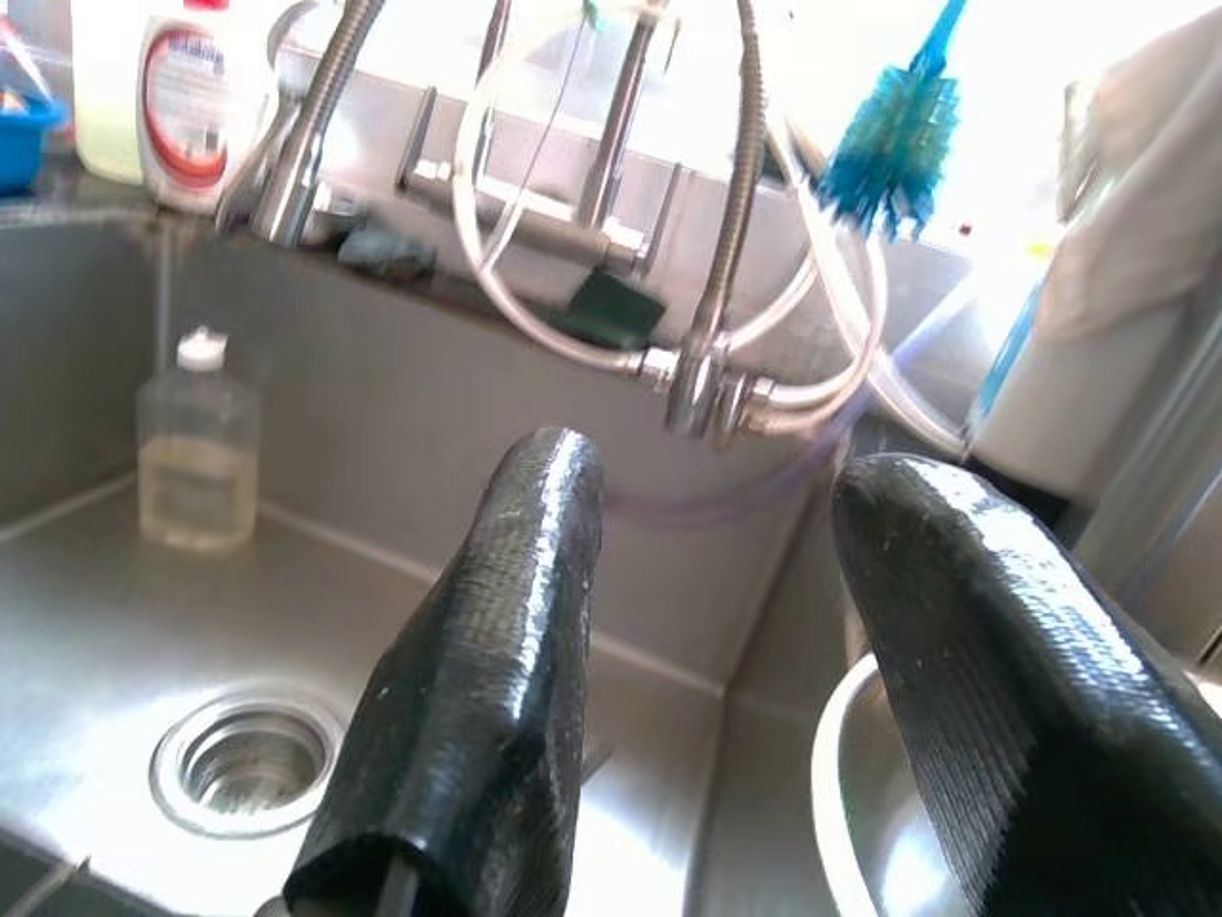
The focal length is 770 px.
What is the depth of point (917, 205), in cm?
35.3
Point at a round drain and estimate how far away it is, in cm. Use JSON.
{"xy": [247, 753], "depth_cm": 45.0}
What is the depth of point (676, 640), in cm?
56.6
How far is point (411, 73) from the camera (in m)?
0.542
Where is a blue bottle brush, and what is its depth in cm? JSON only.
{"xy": [902, 134], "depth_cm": 34.8}
